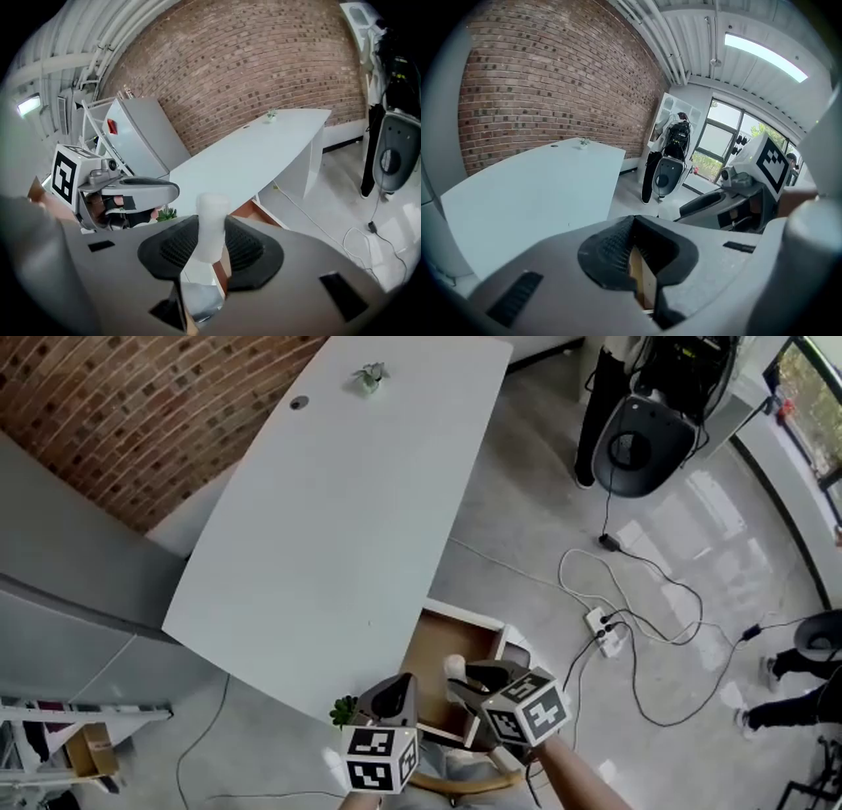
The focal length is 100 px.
estimated depth of point (204, 209) = 11 centimeters.
the small white cylinder near (212, 220) distance to camera = 11 centimeters.
depth of point (271, 199) = 103 centimeters.
